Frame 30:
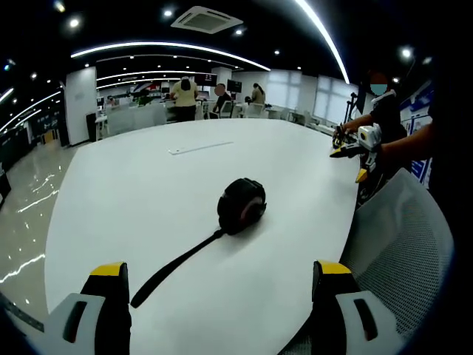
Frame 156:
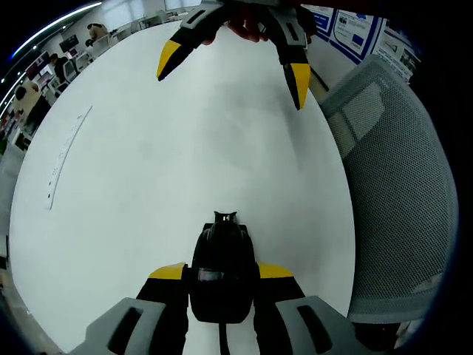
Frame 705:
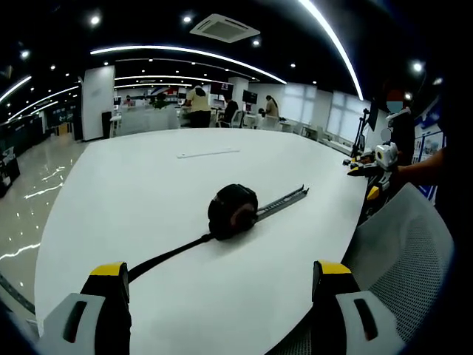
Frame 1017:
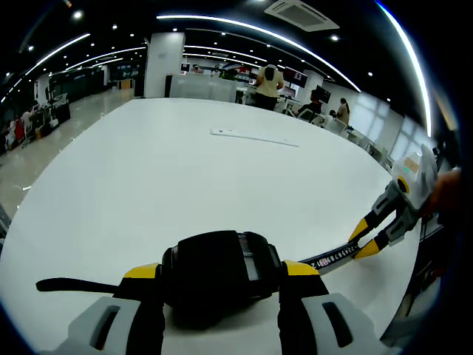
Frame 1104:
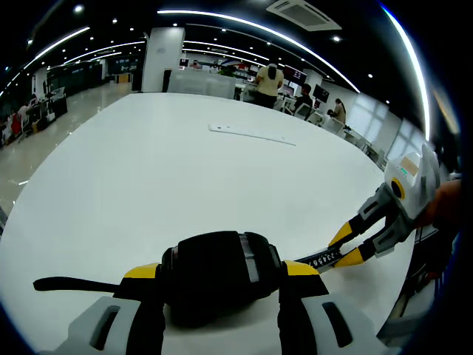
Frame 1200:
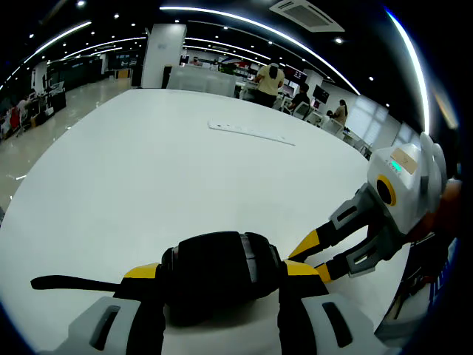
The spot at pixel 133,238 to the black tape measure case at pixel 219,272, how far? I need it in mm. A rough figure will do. Around 127 mm, point to point.
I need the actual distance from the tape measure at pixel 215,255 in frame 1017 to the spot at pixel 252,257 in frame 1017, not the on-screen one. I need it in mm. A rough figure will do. About 21 mm apart.
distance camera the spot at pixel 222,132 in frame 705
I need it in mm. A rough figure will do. Around 1086 mm.
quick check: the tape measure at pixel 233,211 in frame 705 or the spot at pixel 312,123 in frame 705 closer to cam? The tape measure at pixel 233,211 in frame 705 is the nearer one.
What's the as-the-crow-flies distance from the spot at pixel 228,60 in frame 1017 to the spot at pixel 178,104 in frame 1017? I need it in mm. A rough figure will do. Looks like 6461 mm.
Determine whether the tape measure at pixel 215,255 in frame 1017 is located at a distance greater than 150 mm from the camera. No.
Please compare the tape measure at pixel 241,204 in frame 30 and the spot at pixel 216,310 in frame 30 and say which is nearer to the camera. The spot at pixel 216,310 in frame 30 is the nearer one.
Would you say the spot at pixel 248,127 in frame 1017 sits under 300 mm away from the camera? No.
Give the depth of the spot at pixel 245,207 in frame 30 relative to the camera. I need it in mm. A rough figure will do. 233 mm from the camera.
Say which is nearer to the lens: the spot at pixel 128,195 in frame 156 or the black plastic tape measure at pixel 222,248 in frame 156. The black plastic tape measure at pixel 222,248 in frame 156 is in front.
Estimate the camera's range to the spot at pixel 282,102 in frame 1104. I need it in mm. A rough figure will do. The depth is 3024 mm.
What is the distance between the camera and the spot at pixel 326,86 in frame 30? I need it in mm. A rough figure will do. Looks like 3944 mm.
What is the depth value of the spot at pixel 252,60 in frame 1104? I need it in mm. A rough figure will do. Close to 4769 mm.
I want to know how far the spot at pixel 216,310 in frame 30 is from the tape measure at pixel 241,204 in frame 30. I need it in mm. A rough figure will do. roughly 154 mm
